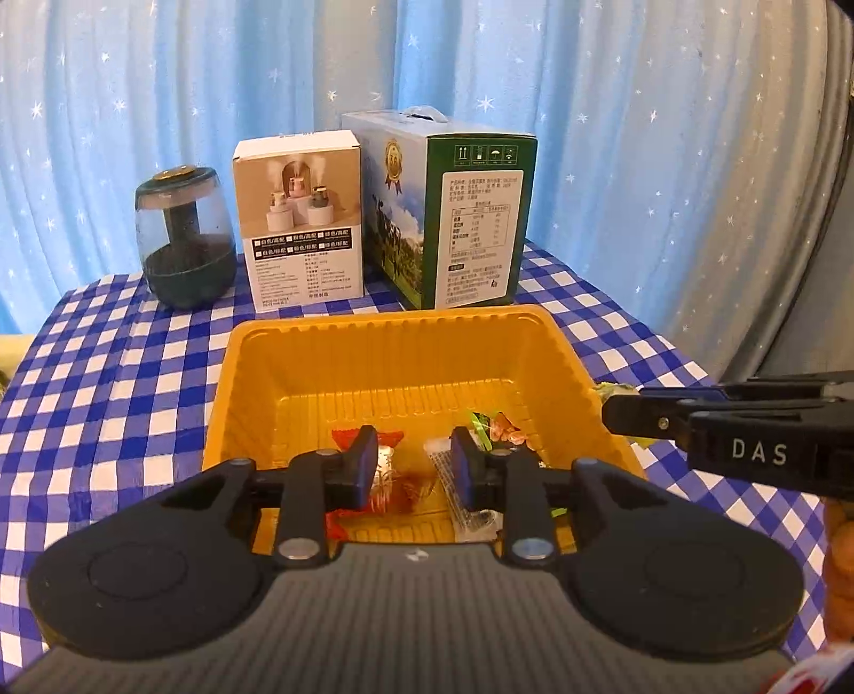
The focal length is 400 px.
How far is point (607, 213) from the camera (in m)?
0.745
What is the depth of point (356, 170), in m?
0.383
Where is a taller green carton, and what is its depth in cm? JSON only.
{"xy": [446, 189], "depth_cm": 34.5}
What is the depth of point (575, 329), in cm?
43.6
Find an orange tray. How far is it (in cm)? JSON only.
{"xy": [413, 372], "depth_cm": 34.6}
